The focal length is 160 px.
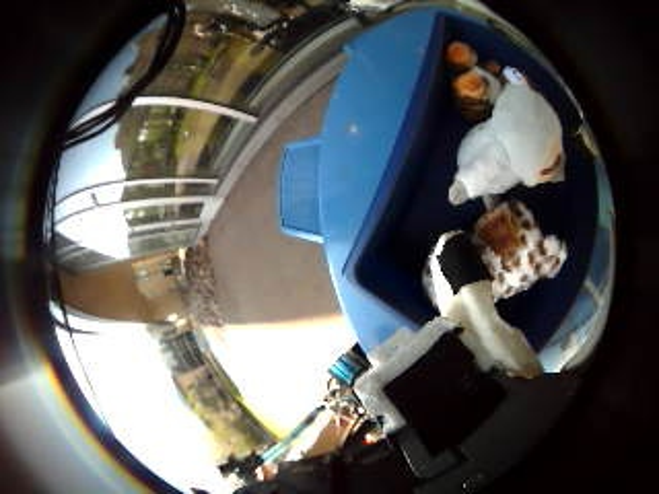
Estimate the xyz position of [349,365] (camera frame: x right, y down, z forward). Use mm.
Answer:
(56, 340, 364)

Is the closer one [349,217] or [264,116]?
[349,217]

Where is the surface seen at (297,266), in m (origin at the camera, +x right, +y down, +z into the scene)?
(-0.288, 0.218, 1.430)

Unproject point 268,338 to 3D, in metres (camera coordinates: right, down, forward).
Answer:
(-0.914, 1.459, 2.072)

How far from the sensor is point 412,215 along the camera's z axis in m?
0.19

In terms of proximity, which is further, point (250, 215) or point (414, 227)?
point (250, 215)

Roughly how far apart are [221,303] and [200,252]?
1.45m

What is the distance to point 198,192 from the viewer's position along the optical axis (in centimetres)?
180.9

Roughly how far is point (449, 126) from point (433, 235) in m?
0.15

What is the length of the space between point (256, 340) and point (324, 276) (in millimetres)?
2252

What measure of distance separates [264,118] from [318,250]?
1301mm

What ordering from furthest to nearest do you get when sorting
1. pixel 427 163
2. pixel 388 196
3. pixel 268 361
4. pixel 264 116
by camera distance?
pixel 268 361 → pixel 264 116 → pixel 427 163 → pixel 388 196

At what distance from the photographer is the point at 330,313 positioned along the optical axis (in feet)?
4.26

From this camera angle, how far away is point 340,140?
0.778 feet

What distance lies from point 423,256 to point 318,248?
1.09 metres

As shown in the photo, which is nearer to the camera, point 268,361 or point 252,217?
point 252,217

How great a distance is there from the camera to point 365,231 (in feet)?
0.45

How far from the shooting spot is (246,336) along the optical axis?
266.9 centimetres

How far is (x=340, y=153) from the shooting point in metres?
0.24

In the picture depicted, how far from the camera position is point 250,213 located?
177.4 cm

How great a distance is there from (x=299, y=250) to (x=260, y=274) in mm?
828

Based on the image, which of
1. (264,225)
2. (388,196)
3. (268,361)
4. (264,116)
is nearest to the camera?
(388,196)

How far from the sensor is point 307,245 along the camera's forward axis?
4.319 feet
